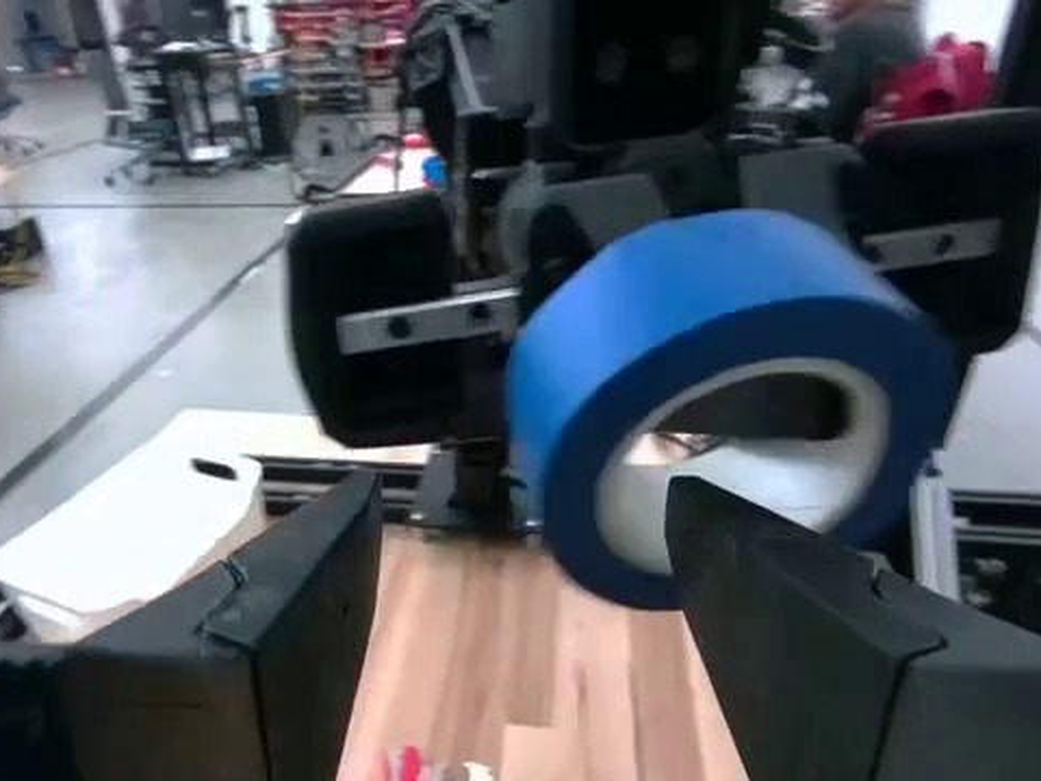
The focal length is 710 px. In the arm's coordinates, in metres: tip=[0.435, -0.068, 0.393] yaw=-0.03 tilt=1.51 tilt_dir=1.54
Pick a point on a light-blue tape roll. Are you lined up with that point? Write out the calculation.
Light-blue tape roll: pixel (725, 300)
Where the gripper would land if lowered vertically: (526, 519)
Error right in the image ≈ 0.023 m
Error up in the image ≈ -0.007 m (measured in the arm's xy plane; from this camera angle, the point appears above the landing spot)
Image right, in the arm's axes = (cos(yaw), sin(yaw)) = (cos(-0.03), sin(-0.03)) = (1.000, -0.030)
Image up, in the arm's axes = (-sin(yaw), cos(yaw)) = (0.030, 1.000)
Move = error right · image right + error up · image up = 0.023 · (1.000, -0.030) + (-0.007) · (0.030, 1.000) = (0.023, -0.008) m
Goal = tip + move = (0.435, -0.068) + (0.023, -0.008) = (0.458, -0.076) m
Distance to move = √(0.023² + (-0.008)²) = 0.024 m
Lined up (within 0.02 m)? 0.024 ≥ 0.02, so no
